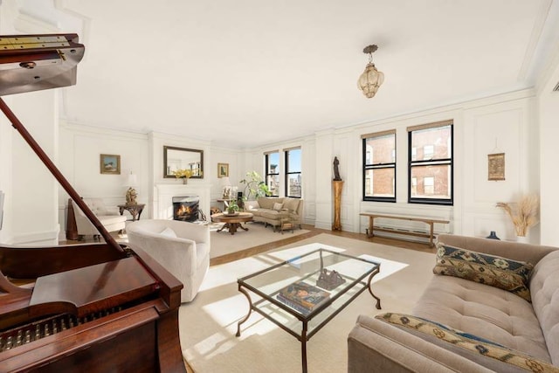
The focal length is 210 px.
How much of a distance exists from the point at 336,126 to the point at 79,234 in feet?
20.3

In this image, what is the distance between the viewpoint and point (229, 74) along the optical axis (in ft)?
9.52

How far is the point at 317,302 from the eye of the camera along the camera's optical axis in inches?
63.0

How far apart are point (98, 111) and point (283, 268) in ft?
15.9

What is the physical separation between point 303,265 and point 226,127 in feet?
14.1

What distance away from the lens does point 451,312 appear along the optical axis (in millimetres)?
1331

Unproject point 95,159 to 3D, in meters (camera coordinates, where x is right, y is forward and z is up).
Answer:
(-4.49, 5.18, 0.66)

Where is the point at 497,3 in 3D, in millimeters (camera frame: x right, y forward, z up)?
(1846, 1794, 1553)

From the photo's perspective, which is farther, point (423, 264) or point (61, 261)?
point (423, 264)

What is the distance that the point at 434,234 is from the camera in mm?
4266

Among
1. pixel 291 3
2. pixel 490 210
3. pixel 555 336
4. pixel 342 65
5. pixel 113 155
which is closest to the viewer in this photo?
pixel 555 336

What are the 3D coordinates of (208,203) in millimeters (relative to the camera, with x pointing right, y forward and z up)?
(-2274, 6766, -530)

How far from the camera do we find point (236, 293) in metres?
2.32

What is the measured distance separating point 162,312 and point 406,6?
267 centimetres

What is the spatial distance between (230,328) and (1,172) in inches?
79.4

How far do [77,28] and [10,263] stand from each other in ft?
7.40

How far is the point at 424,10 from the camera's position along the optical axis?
185 centimetres

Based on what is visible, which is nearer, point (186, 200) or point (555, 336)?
point (555, 336)

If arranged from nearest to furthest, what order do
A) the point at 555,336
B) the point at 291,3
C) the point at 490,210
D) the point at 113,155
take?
the point at 555,336
the point at 291,3
the point at 490,210
the point at 113,155

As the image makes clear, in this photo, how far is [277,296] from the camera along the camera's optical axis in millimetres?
1693

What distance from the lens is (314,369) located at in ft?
4.51

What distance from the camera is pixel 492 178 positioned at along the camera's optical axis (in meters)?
3.59

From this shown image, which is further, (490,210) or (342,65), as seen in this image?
(490,210)
